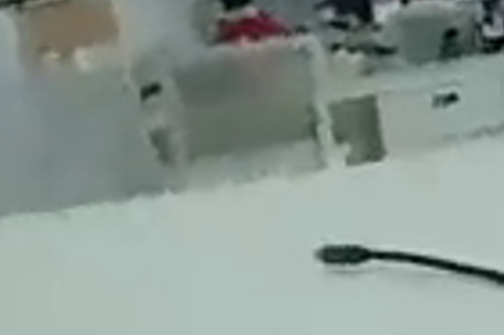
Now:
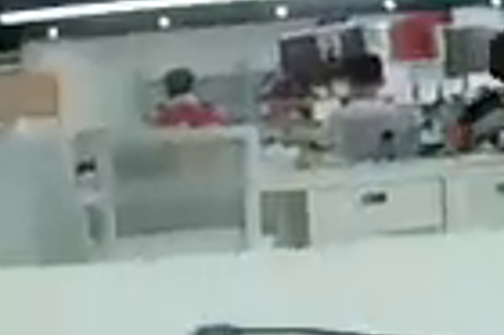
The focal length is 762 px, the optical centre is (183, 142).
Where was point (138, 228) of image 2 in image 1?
[210, 149]
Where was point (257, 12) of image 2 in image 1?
out of view
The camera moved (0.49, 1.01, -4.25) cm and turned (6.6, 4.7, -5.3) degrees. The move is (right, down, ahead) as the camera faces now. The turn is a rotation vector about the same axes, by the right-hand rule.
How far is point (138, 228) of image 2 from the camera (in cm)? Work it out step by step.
Same point in image 1: (210, 149)
Lens distortion: small
Without the rotation = (210, 149) rotated by (-6.6, -4.7, 5.3) degrees = (143, 237)
Disparity in y = 237 − 228 = 9 px, too small to triangulate
Depth ≈ 217.0 cm
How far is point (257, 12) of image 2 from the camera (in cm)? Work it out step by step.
Same point in image 1: out of view, so can't triangulate
Depth ≈ 531.8 cm
